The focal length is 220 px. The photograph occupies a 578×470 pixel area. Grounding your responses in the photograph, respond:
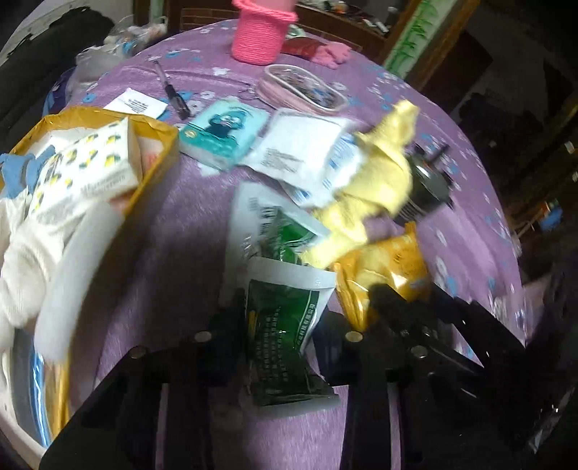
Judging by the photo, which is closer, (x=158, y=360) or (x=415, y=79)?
(x=158, y=360)

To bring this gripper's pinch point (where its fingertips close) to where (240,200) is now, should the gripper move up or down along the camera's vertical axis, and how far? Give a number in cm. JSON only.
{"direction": "up", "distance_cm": 6.0}

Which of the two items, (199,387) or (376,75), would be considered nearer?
(199,387)

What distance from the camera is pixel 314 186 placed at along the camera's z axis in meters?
0.145

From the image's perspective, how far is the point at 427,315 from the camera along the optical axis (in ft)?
0.336

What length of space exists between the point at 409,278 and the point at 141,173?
180 mm

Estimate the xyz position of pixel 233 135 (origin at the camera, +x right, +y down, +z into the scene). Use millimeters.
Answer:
(-36, -82, 165)

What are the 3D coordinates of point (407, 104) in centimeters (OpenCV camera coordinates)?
(14.0, -14.3, 18.0)

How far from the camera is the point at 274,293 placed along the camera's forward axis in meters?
0.098

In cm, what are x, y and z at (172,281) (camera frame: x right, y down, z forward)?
(-6.5, 2.7, 12.4)

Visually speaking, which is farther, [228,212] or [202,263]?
[228,212]

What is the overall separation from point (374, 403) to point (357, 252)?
0.364 feet

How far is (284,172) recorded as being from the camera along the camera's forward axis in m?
0.155

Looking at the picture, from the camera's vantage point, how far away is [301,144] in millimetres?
153

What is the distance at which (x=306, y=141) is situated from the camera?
0.152 m

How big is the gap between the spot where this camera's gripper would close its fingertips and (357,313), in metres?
0.055

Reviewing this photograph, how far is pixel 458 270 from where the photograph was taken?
0.203 metres

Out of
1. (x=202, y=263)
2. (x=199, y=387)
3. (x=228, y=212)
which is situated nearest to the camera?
(x=199, y=387)

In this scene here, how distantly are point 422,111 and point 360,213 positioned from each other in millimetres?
507

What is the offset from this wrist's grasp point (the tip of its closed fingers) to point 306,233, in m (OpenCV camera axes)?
(0.018, -0.038, 0.005)

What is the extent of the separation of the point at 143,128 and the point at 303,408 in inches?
7.20

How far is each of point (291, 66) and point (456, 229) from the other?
305mm

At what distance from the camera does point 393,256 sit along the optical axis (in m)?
0.138

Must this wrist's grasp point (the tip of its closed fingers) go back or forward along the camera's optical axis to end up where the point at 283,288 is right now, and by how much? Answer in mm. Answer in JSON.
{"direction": "back", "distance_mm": 33}

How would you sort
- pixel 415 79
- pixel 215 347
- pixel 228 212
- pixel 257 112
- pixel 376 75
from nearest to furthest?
pixel 215 347
pixel 228 212
pixel 257 112
pixel 376 75
pixel 415 79

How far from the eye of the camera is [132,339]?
0.102 metres
